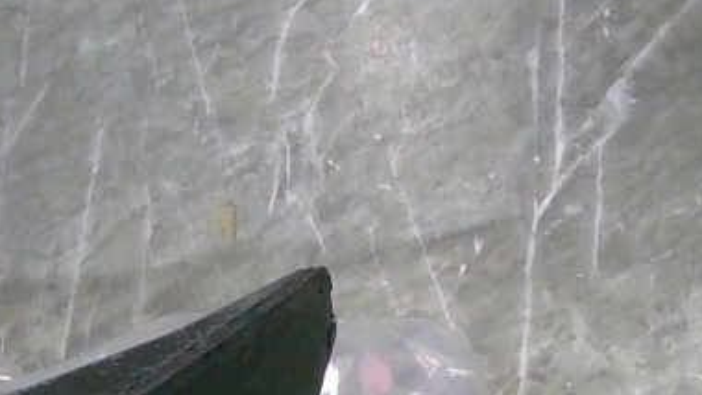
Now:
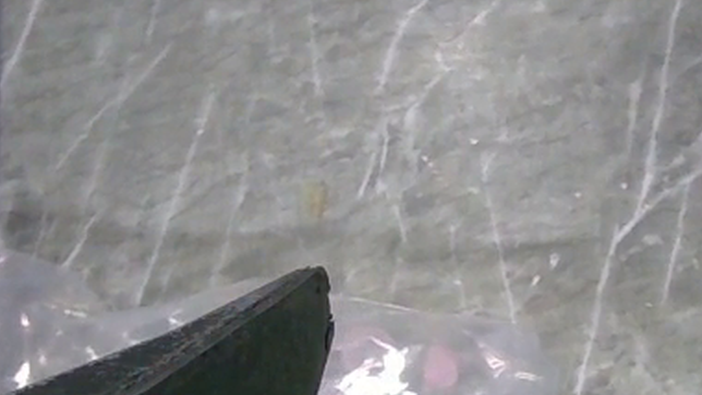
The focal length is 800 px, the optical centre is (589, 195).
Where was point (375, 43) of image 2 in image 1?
[260, 50]
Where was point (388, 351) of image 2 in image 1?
hidden
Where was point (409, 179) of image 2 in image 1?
[318, 186]
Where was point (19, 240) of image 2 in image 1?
out of view
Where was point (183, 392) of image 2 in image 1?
on the gripper
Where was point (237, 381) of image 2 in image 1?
on the gripper
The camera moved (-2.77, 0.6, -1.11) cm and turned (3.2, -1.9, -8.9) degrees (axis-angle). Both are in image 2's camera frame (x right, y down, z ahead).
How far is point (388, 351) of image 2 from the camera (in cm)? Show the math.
Same point in image 1: hidden, so can't triangulate
Estimated depth ≈ 39.4 cm
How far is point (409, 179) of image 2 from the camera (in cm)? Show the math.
Same point in image 1: (318, 186)
Lens distortion: small
With the camera's turn undone = (318, 186) rotated by (-3.2, 1.9, 8.9) degrees = (348, 191)
Disparity in x = 348 - 409 = -61 px
Pixels from centre = 348 - 589 = -241 px
Depth = (focal length × move right - pixels from centre × move ahead) / disparity = (800 × (-2.77) - (-241) × (-1.11)) / (-61) = (-2216 - 267.51) / (-61) = -2483.51 / (-61) = 40.7 cm
